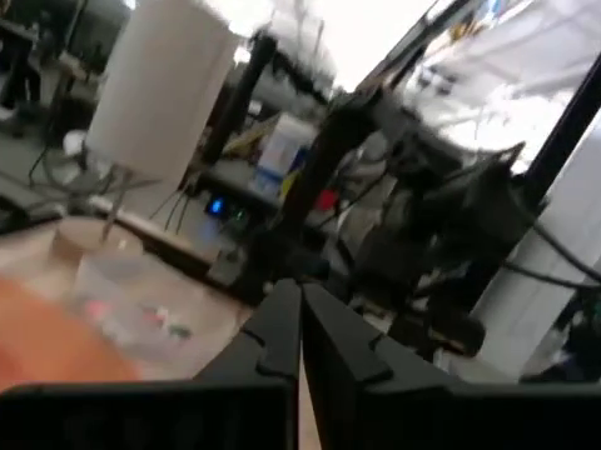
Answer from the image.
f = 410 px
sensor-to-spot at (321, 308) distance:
9 cm.
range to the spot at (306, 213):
73 cm.
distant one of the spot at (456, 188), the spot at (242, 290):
The spot at (242, 290).
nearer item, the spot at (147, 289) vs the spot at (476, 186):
The spot at (476, 186).
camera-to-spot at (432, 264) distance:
40 cm.
